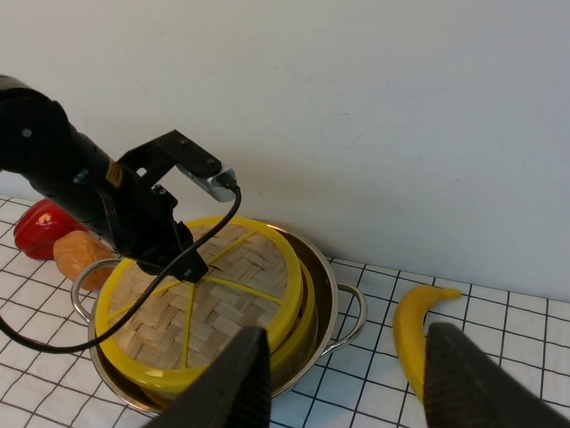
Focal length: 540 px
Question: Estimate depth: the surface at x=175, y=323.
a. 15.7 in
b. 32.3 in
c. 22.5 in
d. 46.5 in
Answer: c.

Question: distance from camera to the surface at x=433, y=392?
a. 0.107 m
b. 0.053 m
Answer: a.

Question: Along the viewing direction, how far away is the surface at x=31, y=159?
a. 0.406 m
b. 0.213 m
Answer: a.

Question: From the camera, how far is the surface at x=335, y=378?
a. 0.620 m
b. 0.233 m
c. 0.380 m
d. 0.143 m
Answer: a.

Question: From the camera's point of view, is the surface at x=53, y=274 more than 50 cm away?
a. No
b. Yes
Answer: b.

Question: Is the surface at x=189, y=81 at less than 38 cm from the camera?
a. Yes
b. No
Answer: b.

